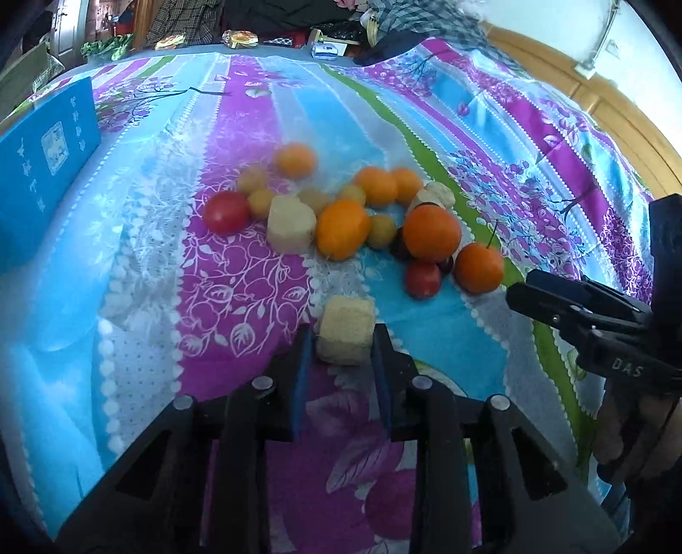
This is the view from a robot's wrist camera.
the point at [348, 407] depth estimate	4.2 inches.
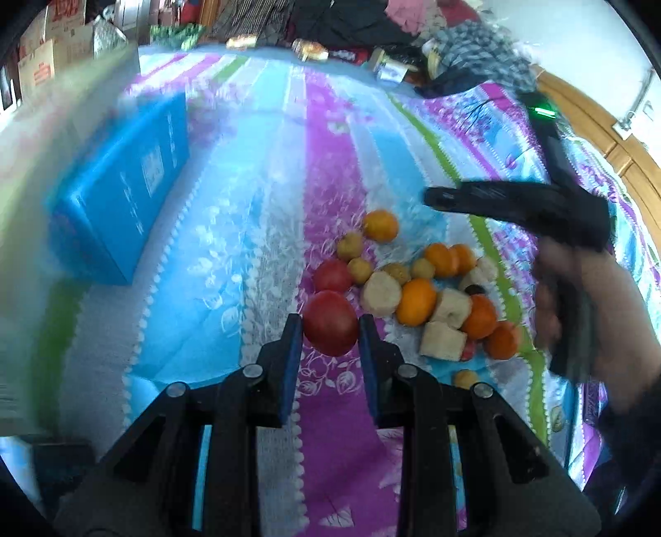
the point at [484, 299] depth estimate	7.3 inches.
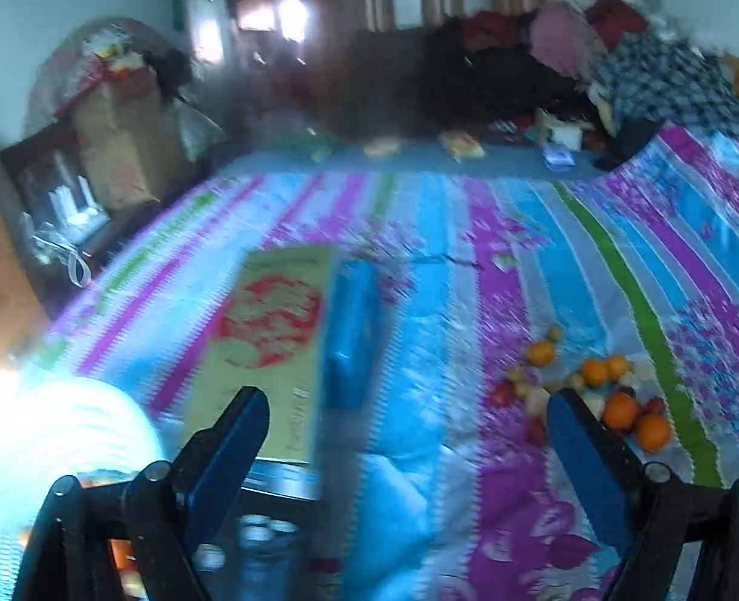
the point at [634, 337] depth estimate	16.7 inches.
